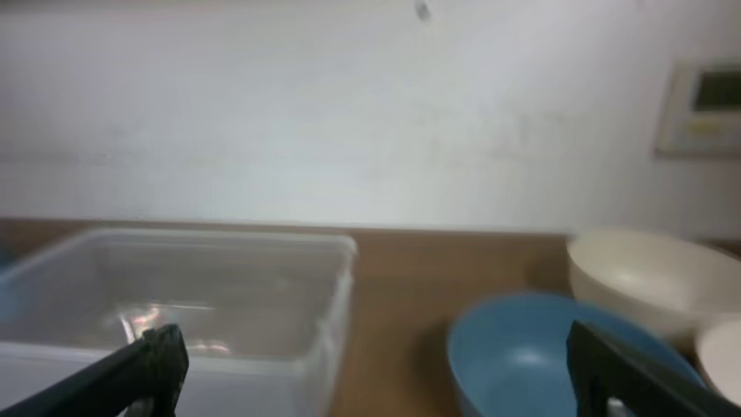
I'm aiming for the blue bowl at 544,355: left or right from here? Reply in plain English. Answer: With respect to the fingers, the blue bowl at 544,355 is located on the right.
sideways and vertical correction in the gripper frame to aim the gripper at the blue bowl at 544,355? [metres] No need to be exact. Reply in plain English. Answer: The sideways and vertical offset from the gripper's axis to the blue bowl at 544,355 is 0.16 metres to the right and 0.20 metres down.
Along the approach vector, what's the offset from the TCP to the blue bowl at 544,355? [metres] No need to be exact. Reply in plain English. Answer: Ignoring sideways offset, the blue bowl at 544,355 is ahead of the fingertips along the gripper's pointing direction by 0.19 metres.
